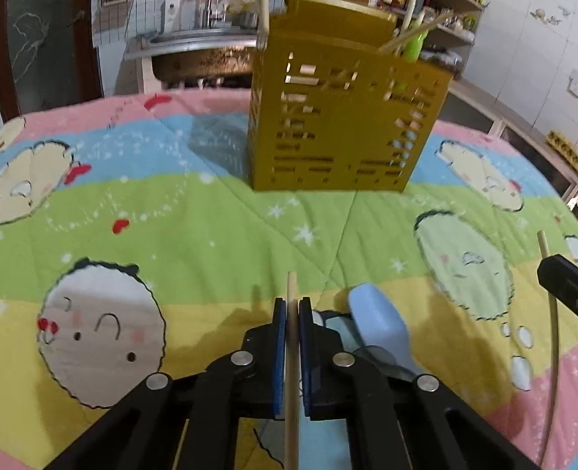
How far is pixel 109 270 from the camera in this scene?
0.497 ft

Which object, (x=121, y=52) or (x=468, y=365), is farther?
(x=121, y=52)

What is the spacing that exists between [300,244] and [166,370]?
12.0 centimetres

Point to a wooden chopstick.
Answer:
(291, 422)

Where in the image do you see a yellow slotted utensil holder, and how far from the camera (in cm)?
(344,123), 18.9 cm

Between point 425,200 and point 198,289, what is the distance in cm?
22.4

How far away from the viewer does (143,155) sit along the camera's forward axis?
0.751 feet

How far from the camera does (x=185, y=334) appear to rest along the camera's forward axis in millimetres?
137

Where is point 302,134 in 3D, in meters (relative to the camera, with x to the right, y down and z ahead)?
(0.010, -0.075, 0.193)

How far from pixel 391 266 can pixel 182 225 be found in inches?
6.01

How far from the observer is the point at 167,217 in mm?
187

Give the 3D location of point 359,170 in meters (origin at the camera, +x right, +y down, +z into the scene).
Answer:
(0.062, -0.057, 0.231)

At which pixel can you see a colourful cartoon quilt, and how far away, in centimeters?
(138, 224), 17.9 centimeters

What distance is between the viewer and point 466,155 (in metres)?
0.34

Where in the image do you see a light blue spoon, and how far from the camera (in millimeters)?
(377, 321), 147 millimeters

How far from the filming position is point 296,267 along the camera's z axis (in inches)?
6.92

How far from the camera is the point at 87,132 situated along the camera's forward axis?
25.2 centimetres

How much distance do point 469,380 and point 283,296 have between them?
0.14 meters

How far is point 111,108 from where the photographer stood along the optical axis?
0.960 feet

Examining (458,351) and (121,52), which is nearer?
(458,351)

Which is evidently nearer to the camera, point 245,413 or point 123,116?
point 245,413
